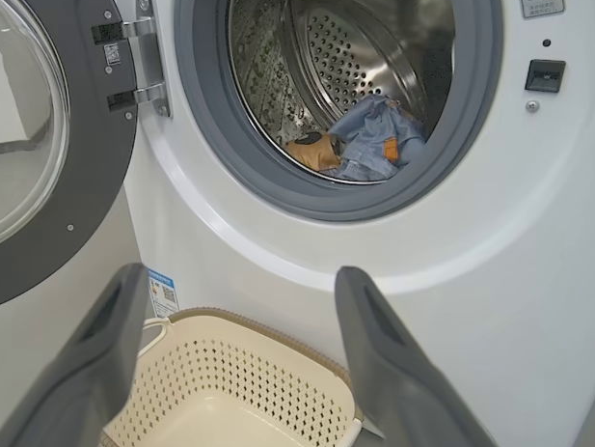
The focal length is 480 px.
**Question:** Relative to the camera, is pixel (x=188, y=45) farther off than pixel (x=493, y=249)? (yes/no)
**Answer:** Yes.

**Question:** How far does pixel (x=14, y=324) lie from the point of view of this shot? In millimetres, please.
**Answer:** 765

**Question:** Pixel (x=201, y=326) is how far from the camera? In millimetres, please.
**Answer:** 614

